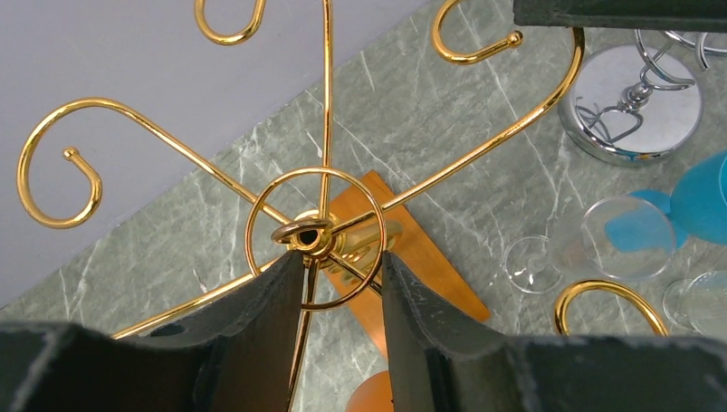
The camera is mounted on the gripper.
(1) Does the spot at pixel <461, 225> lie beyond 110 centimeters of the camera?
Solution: No
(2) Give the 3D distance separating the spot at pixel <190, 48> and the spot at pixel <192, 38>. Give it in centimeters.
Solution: 1.1 centimeters
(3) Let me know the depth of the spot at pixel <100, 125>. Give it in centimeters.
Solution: 39.7 centimeters
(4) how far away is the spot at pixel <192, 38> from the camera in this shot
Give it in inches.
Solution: 15.0 inches
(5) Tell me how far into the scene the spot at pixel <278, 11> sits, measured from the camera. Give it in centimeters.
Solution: 41.4 centimeters
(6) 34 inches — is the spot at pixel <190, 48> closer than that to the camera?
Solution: Yes
